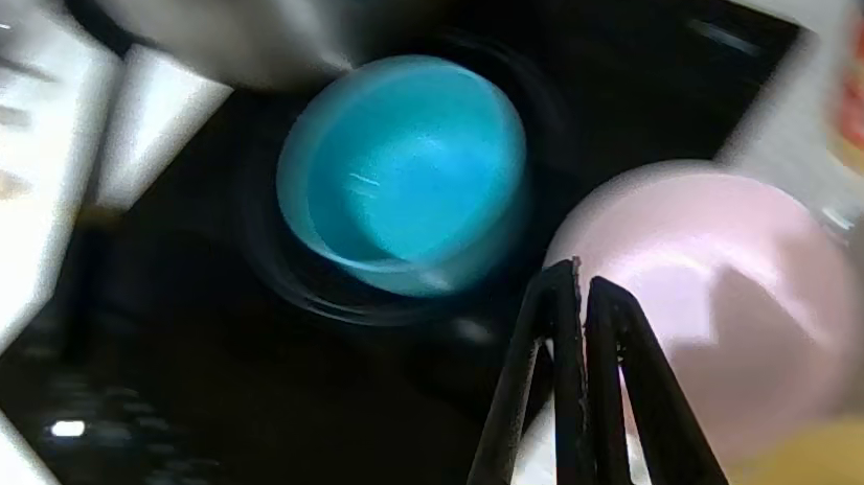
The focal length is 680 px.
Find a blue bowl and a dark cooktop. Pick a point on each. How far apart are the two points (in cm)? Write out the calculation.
Blue bowl: at (403, 170), depth: about 35.9 cm
Dark cooktop: at (185, 435), depth: about 34.9 cm
Difference in the image plane: about 17.7 cm
Depth difference = 35.9 - 34.9 = 1.0 cm
Distance = sqrt(difference in the image plane^2 + depth difference^2) = sqrt(17.7^2 + 1.0^2) = 17.7 cm
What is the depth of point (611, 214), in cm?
31.2
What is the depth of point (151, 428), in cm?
35.5
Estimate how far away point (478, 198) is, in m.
0.344
